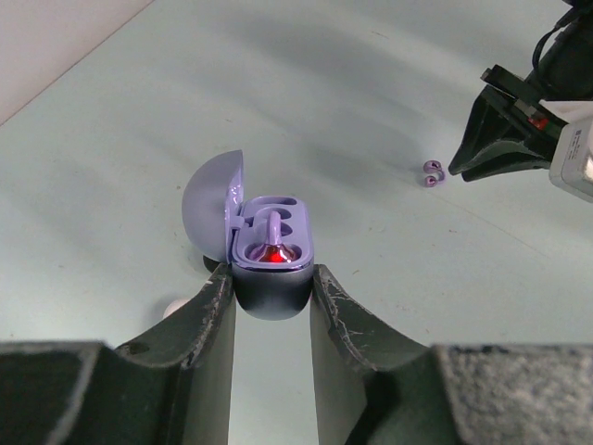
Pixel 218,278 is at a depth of 11.9 cm.
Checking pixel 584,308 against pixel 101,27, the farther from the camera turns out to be pixel 101,27.
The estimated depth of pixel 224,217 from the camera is 12.4 cm.
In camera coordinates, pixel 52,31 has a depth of 48.7 cm.
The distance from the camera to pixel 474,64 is 51.4 cm.
